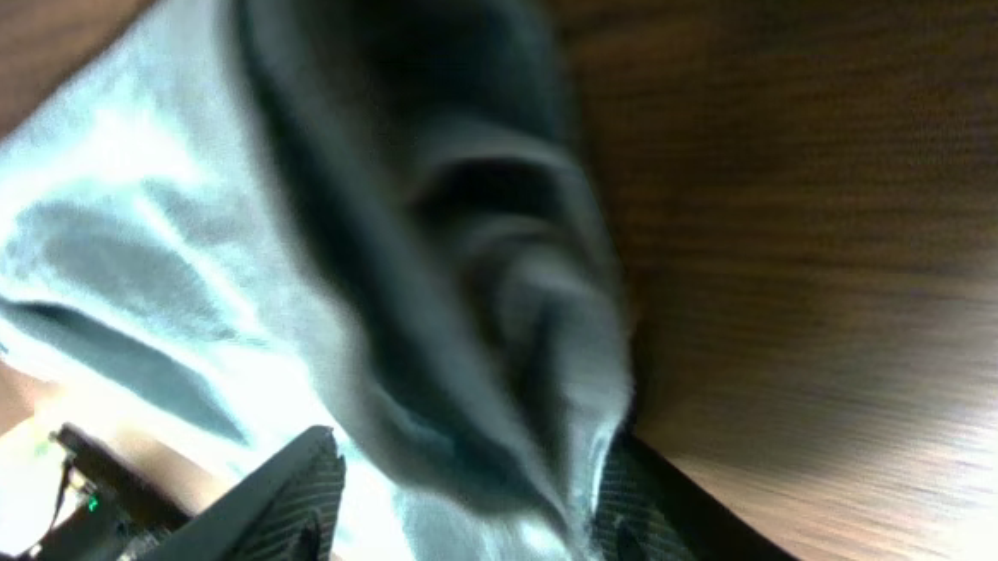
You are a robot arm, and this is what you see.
From the lens, the T-shirt located at [273, 235] is about 4.0 inches away.
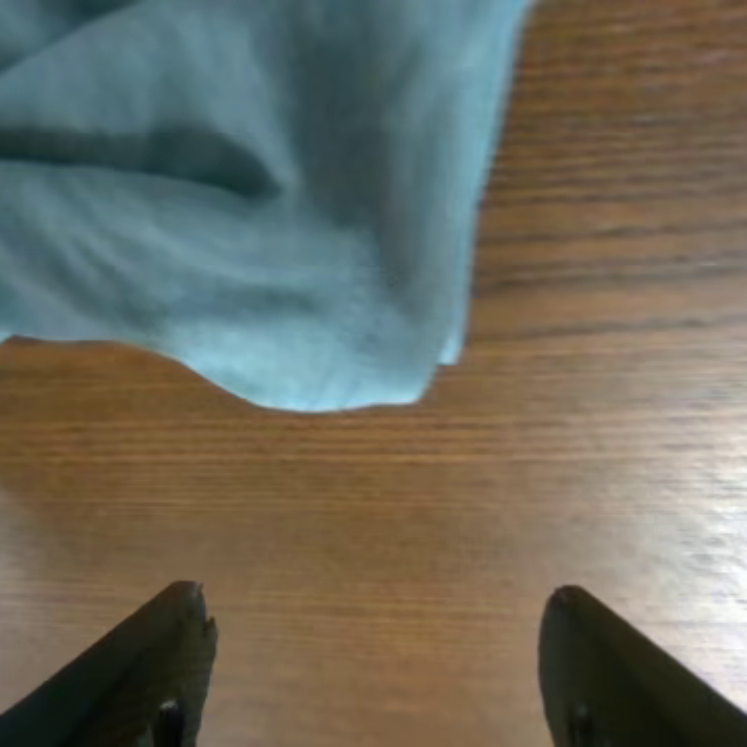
From the lens, the grey-blue cloth located at [164, 175] is about 5.2 inches away.
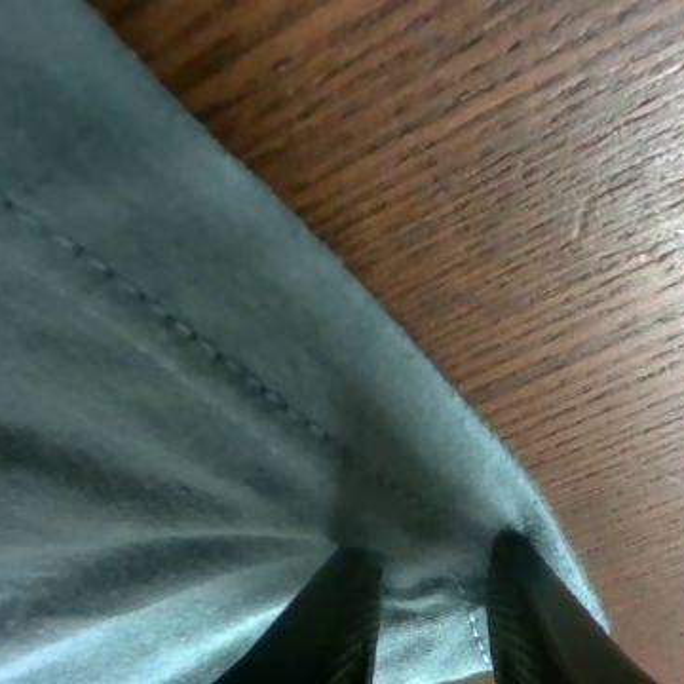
From the lens, the cloth located at [143, 415] is about 2.9 inches away.
